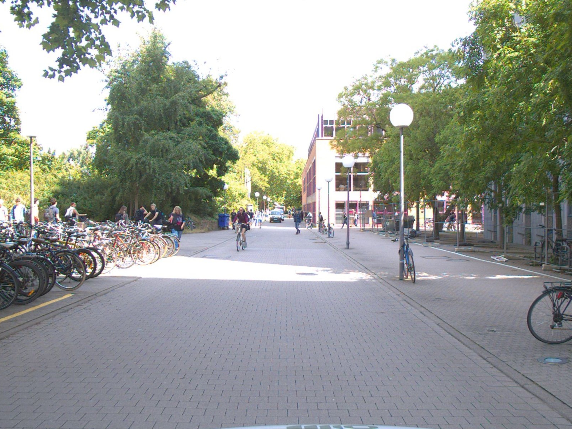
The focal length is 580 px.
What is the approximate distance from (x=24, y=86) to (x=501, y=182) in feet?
110

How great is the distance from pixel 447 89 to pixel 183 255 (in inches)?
660

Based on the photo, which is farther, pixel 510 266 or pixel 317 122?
pixel 317 122

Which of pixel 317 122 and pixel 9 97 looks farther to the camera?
pixel 317 122

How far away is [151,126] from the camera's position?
118 feet

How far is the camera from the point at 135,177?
33.7 metres

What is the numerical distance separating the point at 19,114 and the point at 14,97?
1.89 m

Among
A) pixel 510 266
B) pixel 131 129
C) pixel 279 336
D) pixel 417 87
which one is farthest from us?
pixel 417 87

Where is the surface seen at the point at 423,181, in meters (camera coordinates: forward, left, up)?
(27.17, -6.53, 1.50)

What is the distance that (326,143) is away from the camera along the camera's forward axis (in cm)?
6236

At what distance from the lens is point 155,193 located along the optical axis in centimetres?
3386

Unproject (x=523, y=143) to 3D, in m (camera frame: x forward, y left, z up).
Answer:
(14.18, -5.92, 1.67)

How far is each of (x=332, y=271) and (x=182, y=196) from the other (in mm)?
28496

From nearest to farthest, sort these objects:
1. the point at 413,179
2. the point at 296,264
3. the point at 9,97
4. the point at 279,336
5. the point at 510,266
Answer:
the point at 279,336
the point at 510,266
the point at 296,264
the point at 413,179
the point at 9,97

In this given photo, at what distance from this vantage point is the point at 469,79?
1471 centimetres

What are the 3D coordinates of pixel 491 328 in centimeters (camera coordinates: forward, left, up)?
(787, -282, -149)

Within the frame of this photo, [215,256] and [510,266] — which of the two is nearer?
[510,266]

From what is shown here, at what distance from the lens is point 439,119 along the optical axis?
31.2 meters

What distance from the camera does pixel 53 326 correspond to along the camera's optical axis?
311 inches

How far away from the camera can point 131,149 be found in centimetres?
3484

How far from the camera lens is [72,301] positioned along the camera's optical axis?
9.89 meters

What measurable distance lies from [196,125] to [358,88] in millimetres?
13149

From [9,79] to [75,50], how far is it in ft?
117
